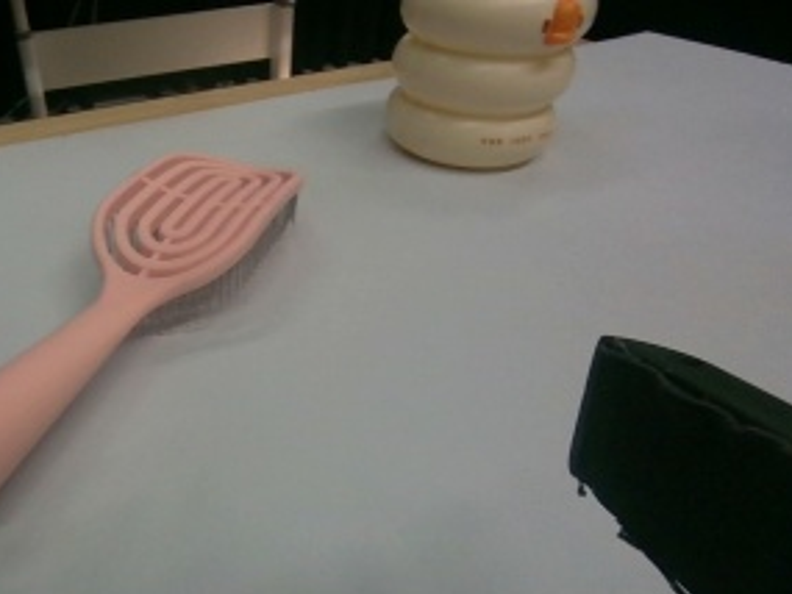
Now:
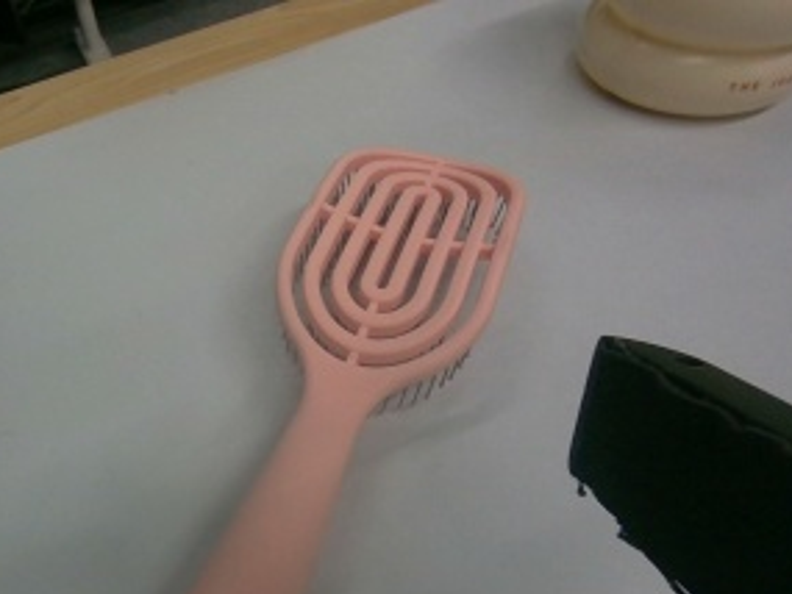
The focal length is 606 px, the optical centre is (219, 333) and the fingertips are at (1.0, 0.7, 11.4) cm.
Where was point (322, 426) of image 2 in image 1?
[105, 312]
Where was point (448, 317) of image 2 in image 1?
[223, 245]
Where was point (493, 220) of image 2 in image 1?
[273, 192]
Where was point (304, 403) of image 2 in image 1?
[96, 301]
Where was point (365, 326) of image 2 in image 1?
[158, 252]
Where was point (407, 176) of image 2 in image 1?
[217, 171]
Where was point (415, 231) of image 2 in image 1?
[212, 198]
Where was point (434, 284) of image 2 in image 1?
[217, 226]
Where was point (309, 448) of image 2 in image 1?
[88, 322]
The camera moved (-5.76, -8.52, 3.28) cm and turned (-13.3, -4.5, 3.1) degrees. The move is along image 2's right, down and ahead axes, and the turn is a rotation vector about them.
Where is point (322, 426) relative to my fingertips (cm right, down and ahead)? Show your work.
In image 1: (105, 312)
Lens distortion: small
Corrected for the turn = (105, 312) rotated by (13.3, 4.5, -3.1) degrees = (146, 174)
Shift in y = 174 - 426 = -252 px
Pixels from centre = 174 - 333 = -159 px
Depth = (focal length * move down - pixels from centre * move ahead) / shift = (606 * (-8.52) - (-159) * 3.28) / (-252) = (-5163.12 - (-521.52)) / (-252) = -4641.6 / (-252) = 18.4 cm
Right of the camera = (x - centre x) * depth / focal length = (322 - 219) * 18.4 / 606 = 3.1 cm
Down from the camera = (y - centre y) * depth / focal length = (426 - 333) * 18.4 / 606 = 2.8 cm
Offset = (right, down, depth) - fingertips = (3.1, 2.8, 18.4) - (1.0, 0.7, 11.4) = (2.1, 2.1, 7.0) cm
If I closed now, would that point be between the fingertips? no
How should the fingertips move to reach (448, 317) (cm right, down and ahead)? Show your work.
In image 1: (223, 245)
Lens distortion: small
Corrected for the turn = (223, 245) rotated by (13.3, 4.5, -3.1) degrees = (264, 92)
Shift in y = 92 - 317 = -225 px
Pixels from centre = 92 - 333 = -241 px
Depth = (focal length * move down - pixels from centre * move ahead) / shift = (606 * (-8.52) - (-241) * 3.28) / (-225) = (-5163.12 - (-790.48)) / (-225) = -4372.64 / (-225) = 19.4 cm
Right of the camera = (x - centre x) * depth / focal length = (448 - 219) * 19.4 / 606 = 7.3 cm
Down from the camera = (y - centre y) * depth / focal length = (317 - 333) * 19.4 / 606 = -0.5 cm
Offset = (right, down, depth) - fingertips = (7.3, -0.5, 19.4) - (1.0, 0.7, 11.4) = (6.3, -1.2, 8.0) cm
If I closed now, would that point be between the fingertips? no
